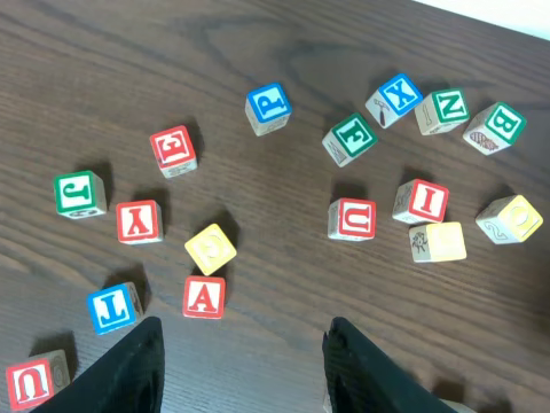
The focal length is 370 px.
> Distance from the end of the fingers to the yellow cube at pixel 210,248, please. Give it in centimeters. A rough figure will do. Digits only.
19
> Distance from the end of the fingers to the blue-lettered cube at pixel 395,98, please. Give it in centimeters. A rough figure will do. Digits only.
29
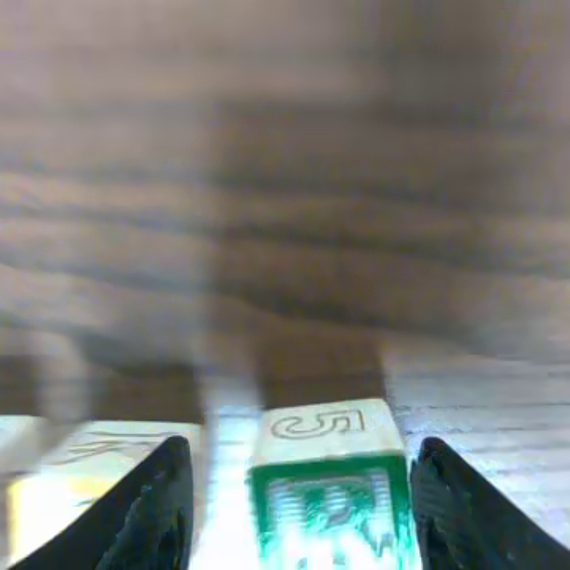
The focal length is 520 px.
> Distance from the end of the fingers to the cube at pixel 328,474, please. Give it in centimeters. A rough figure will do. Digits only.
1
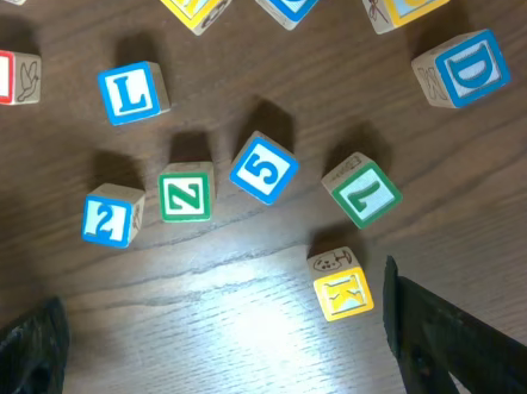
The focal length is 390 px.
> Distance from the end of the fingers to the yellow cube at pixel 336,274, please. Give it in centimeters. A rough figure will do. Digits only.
16
